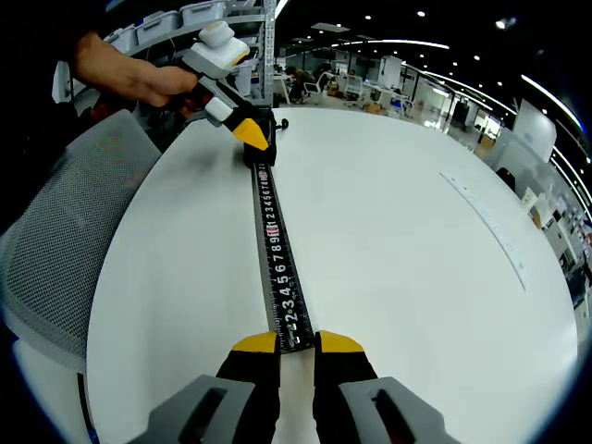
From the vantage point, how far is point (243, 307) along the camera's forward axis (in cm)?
13.9

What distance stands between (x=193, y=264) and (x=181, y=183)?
0.15 meters

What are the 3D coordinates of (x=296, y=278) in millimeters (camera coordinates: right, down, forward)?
(-2, 33, 147)

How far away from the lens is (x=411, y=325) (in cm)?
13.2

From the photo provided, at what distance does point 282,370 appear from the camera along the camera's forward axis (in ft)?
0.36

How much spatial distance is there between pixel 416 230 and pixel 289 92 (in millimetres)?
4482

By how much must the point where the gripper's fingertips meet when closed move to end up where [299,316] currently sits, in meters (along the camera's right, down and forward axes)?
(-0.004, -0.009, -0.005)

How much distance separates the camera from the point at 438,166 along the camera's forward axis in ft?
1.16

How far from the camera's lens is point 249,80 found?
89.9cm

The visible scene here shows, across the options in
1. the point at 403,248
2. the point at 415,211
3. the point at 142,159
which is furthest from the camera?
the point at 142,159

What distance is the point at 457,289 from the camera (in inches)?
5.99

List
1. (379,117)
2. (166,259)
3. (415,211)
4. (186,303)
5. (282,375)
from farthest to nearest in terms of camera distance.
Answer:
(379,117)
(415,211)
(166,259)
(186,303)
(282,375)

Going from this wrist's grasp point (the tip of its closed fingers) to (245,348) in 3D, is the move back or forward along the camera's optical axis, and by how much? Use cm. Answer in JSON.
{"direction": "back", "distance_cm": 4.4}

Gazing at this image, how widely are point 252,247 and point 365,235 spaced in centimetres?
11.4

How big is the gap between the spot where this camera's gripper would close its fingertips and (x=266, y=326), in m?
0.03

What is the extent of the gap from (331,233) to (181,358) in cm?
17.5

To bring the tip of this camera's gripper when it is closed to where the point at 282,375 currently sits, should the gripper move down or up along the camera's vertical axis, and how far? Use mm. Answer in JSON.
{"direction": "down", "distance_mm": 31}

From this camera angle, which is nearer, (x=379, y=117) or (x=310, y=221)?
(x=310, y=221)

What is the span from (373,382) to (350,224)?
166 millimetres

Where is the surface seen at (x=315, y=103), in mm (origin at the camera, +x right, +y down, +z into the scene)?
(380, -2914, 3562)

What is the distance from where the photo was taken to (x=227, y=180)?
246 mm

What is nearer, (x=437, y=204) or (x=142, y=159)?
(x=437, y=204)

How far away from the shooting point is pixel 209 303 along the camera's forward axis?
0.14 metres

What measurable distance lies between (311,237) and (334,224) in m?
0.03

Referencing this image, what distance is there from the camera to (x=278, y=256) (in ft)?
0.52

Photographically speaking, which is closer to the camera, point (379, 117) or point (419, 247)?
point (419, 247)

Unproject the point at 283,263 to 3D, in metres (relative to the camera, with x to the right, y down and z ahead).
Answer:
(-0.012, 0.022, 0.156)
